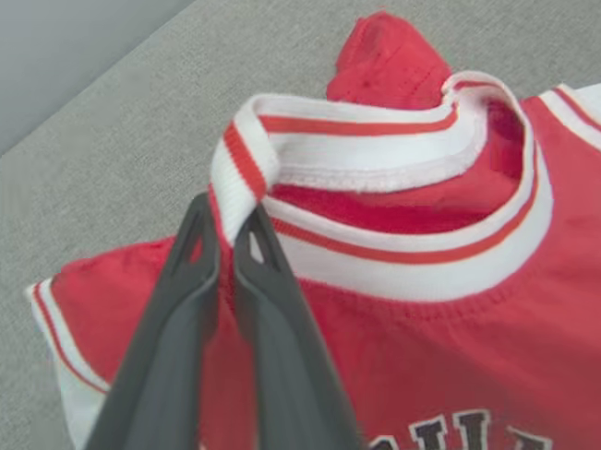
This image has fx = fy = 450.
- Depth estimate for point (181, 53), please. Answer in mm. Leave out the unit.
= 306
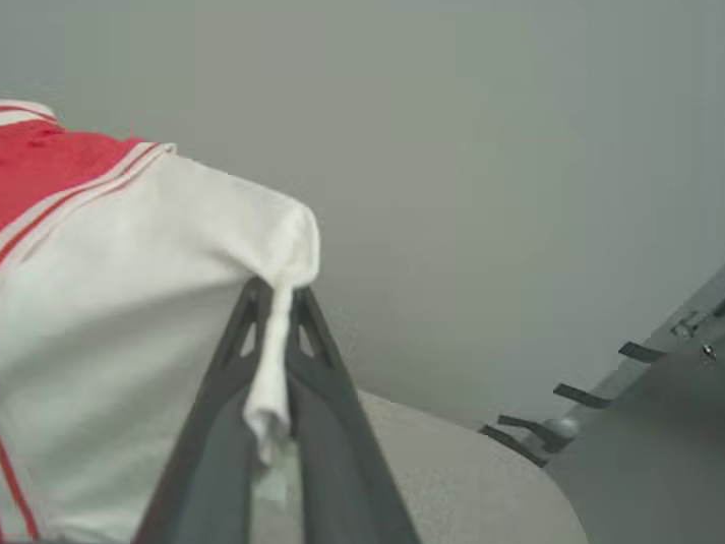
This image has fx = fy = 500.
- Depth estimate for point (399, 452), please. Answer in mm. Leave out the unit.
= 432
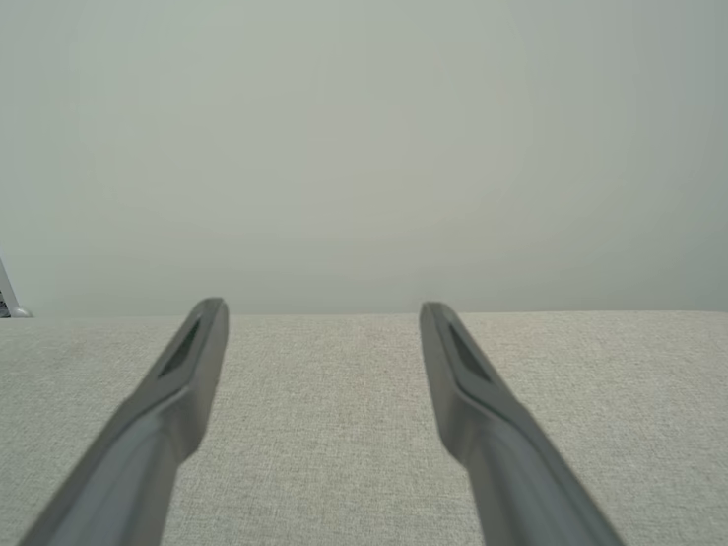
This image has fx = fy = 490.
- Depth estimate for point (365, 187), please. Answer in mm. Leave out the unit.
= 666
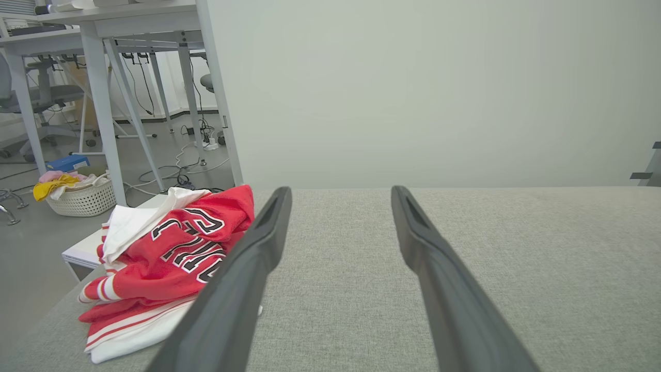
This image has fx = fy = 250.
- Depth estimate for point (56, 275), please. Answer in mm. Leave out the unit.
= 777
